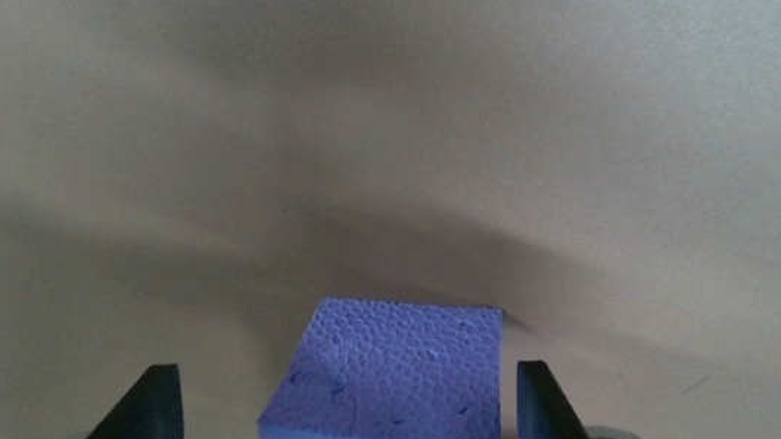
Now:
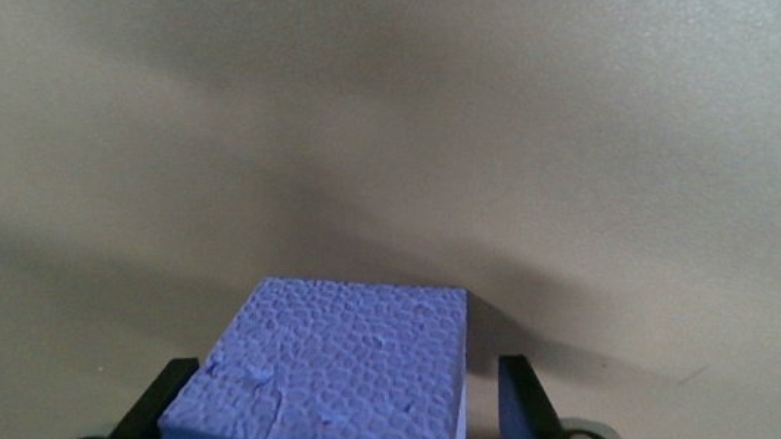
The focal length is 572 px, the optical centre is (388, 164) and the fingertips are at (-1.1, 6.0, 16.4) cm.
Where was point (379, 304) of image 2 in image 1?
[427, 322]
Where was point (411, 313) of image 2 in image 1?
[456, 330]
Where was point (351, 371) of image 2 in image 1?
[412, 380]
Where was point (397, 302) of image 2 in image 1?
[443, 321]
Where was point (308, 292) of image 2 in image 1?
[364, 311]
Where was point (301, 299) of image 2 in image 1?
[359, 318]
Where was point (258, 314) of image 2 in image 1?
[324, 330]
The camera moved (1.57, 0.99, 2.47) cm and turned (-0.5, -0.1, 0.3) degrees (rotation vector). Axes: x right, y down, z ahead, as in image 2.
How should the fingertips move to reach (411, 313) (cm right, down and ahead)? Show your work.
Match in image 1: (456, 330)
Lens distortion: small
Without the rotation = (456, 330) rotated by (0.5, 0.1, -0.3) degrees = (458, 324)
Disparity in x = 458 - 411 = 47 px
Pixels from centre = 458 - 388 = 70 px
Depth = (focal length × move right - pixels from centre × move ahead) / disparity = (572 × 1.57 - 70 × 2.47) / 47 = (898.04 - 172.9) / 47 = 725.14 / 47 = 15.4 cm
Right of the camera = (x - centre x) × depth / focal length = (411 - 388) × 15.4 / 572 = 0.6 cm
Down from the camera = (y - centre y) × depth / focal length = (313 - 164) × 15.4 / 572 = 4.0 cm
From the fingertips = (right, down, depth) - fingertips = (0.6, 4.0, 15.4) - (-1.1, 6.0, 16.4) = (1.7, -2.0, -1.0) cm
Between the fingers? no
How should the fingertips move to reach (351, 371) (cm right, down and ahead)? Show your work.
Match in image 1: (412, 380)
Lens distortion: small
Without the rotation = (412, 380) rotated by (0.5, 0.1, -0.3) degrees = (414, 374)
Disparity in x = 414 - 351 = 63 px
Pixels from centre = 414 - 388 = 26 px
Depth = (focal length × move right - pixels from centre × move ahead) / disparity = (572 × 1.57 - 26 × 2.47) / 63 = (898.04 - 64.22) / 63 = 833.82 / 63 = 13.2 cm
Right of the camera = (x - centre x) × depth / focal length = (351 - 388) × 13.2 / 572 = -0.9 cm
Down from the camera = (y - centre y) × depth / focal length = (371 - 164) × 13.2 / 572 = 4.8 cm
From the fingertips = (right, down, depth) - fingertips = (-0.9, 4.8, 13.2) - (-1.1, 6.0, 16.4) = (0.2, -1.2, -3.2) cm
Between the fingers? maybe
